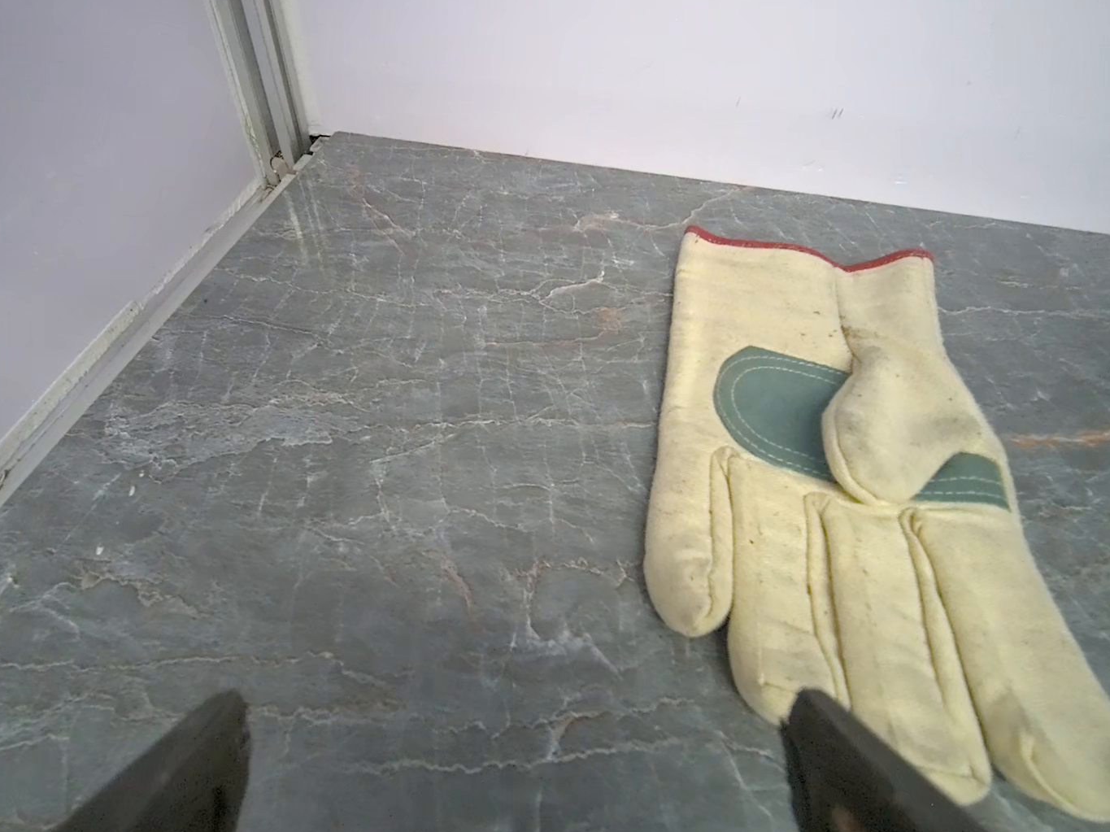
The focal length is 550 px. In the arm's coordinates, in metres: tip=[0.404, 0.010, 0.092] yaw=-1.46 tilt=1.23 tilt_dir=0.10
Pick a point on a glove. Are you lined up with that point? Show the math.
Glove: at (833, 525)
Spot straight below the gripper: (498, 815)
Offset right in the image ≈ 0.120 m
Offset up in the image ≈ 0.079 m
Image right, in the arm's axes = (cos(yaw), sin(yaw)) = (cos(-1.46), sin(-1.46)) = (0.111, -0.994)
Image up, in the arm's axes = (-sin(yaw), cos(yaw)) = (0.994, 0.111)
Move = offset right × image right + offset up × image up = 0.120 × (0.111, -0.994) + 0.079 × (0.994, 0.111) = (0.092, -0.111) m
Target = tip + move = (0.404, 0.010) + (0.092, -0.111) = (0.496, -0.101) m
Distance to move = √(0.092² + (-0.111)²) = 0.144 m
Lined up (within 0.02 m)? 0.144 ≥ 0.02, so no
